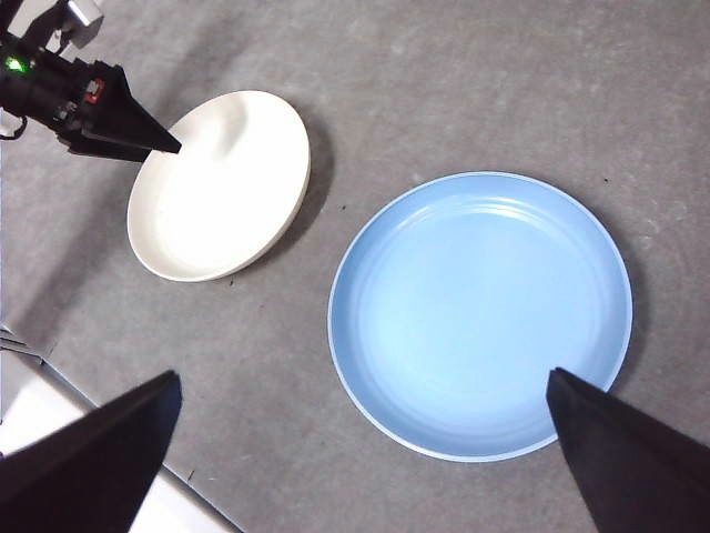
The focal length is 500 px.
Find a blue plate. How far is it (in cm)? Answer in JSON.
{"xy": [484, 282], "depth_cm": 35.6}
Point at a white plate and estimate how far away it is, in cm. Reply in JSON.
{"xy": [211, 205], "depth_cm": 48.7}
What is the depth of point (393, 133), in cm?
44.2
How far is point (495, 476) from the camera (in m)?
0.313
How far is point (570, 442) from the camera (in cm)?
11.0
